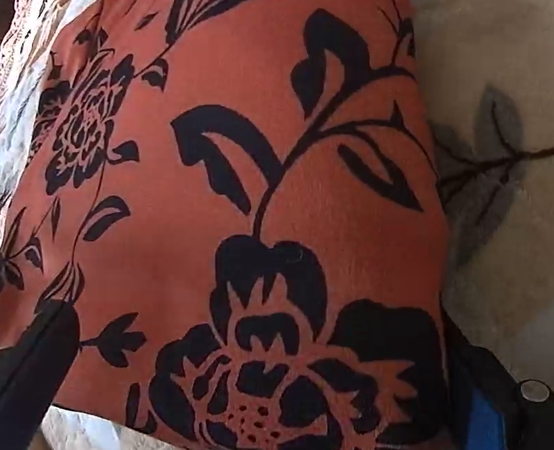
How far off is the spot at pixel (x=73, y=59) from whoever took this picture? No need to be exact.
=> 23cm.
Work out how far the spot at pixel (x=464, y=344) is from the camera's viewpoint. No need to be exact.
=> 9cm.
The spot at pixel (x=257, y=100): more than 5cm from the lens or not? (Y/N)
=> Y.
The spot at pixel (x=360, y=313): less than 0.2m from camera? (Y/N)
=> Y.
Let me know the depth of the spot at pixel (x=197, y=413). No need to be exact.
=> 10cm.
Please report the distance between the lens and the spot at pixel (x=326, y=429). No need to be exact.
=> 9cm.
